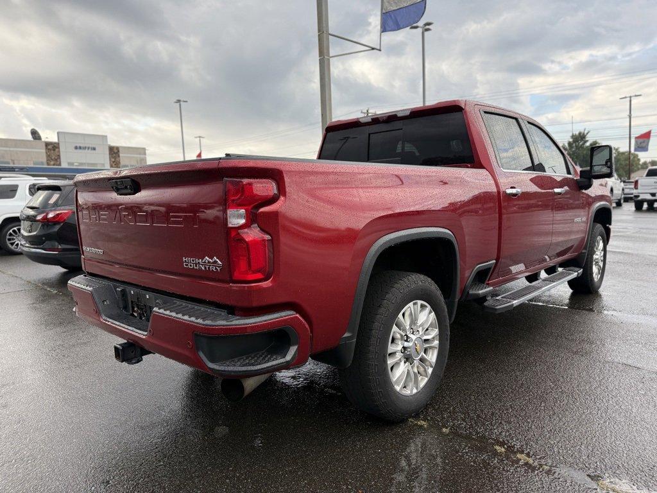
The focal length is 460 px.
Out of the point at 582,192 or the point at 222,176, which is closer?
the point at 222,176

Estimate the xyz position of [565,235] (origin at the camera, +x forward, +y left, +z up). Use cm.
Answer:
(461, -238, 11)

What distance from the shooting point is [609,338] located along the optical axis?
4.09 m

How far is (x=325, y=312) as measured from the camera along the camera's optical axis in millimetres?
2256

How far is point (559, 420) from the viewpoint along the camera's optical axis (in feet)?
8.96

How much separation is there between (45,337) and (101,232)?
2384 millimetres

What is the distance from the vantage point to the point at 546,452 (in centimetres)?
242

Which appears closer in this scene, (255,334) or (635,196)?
(255,334)

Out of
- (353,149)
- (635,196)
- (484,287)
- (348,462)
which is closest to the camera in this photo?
(348,462)

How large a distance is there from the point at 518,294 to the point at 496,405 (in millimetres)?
1166

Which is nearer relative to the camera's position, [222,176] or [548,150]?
[222,176]

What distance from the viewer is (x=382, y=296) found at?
8.35 feet

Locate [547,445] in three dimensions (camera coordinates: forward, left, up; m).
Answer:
(2.48, -1.18, -1.07)

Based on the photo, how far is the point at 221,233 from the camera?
2.03 metres

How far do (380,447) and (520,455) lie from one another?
0.72 metres

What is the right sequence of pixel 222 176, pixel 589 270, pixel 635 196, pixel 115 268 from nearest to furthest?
pixel 222 176
pixel 115 268
pixel 589 270
pixel 635 196

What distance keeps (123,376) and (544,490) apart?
2961 mm

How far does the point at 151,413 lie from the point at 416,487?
1745 mm

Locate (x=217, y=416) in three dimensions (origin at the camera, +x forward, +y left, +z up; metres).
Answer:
(2.89, 0.70, -1.07)

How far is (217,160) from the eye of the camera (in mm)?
2021

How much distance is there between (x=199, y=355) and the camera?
81.1 inches

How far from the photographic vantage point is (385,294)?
255 cm

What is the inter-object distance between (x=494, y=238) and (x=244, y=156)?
2.18 meters
